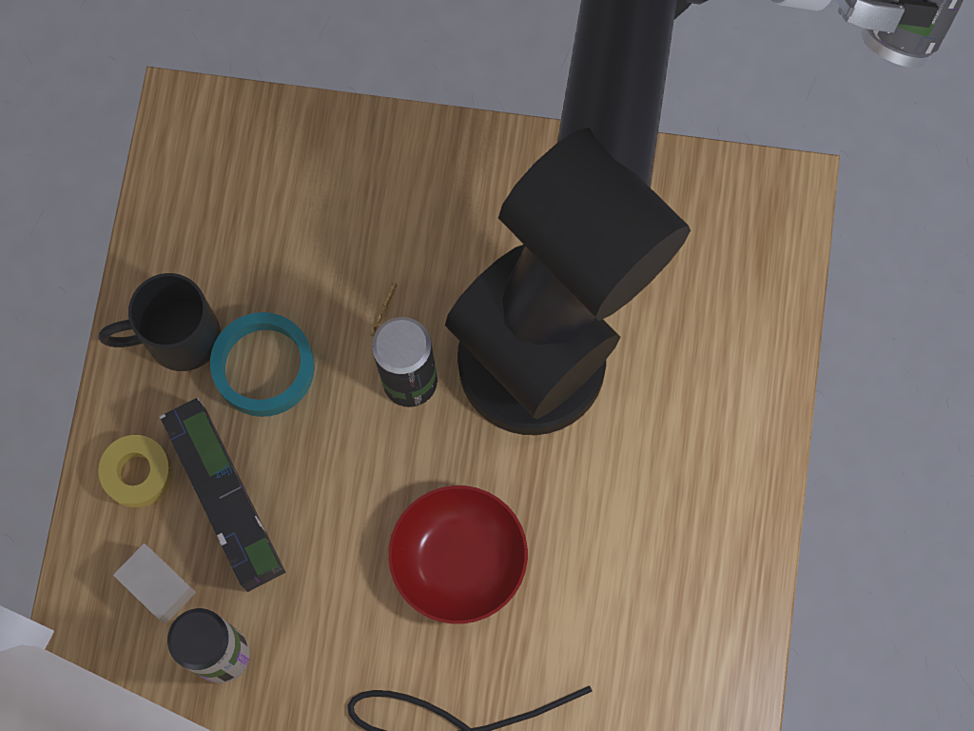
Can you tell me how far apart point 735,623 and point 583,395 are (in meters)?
0.255

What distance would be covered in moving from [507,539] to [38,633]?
483mm

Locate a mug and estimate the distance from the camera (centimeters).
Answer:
(168, 323), 176.1 centimeters

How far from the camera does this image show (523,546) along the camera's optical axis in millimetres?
1669

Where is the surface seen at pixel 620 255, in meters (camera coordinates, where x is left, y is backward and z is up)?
(-0.106, -1.435, 0.087)

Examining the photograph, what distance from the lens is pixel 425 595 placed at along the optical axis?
1.679 meters

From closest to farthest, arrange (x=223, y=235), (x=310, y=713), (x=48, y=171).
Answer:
(x=310, y=713)
(x=223, y=235)
(x=48, y=171)

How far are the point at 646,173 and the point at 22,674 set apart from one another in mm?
633

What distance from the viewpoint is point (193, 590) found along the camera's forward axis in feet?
5.521

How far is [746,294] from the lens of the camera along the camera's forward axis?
1762mm

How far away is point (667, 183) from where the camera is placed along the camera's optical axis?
179.3cm

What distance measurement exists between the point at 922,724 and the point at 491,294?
4.273 feet

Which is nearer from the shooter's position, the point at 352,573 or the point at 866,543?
the point at 352,573

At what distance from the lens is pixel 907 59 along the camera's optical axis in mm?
1739

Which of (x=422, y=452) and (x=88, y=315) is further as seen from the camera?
(x=88, y=315)

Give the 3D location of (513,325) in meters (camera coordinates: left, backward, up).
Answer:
(-0.023, -1.579, 0.035)

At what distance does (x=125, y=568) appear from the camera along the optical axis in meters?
1.668

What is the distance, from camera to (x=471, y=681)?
1.670 metres
